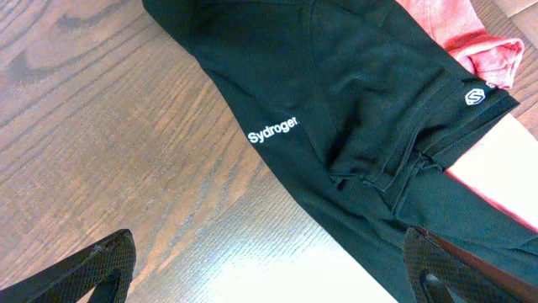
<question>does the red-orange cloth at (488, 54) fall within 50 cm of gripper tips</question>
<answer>yes</answer>
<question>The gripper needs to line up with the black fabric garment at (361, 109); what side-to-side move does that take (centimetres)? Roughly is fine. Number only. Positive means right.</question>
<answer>+10</answer>
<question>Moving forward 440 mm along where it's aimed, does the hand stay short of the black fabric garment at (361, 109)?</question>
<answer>no</answer>
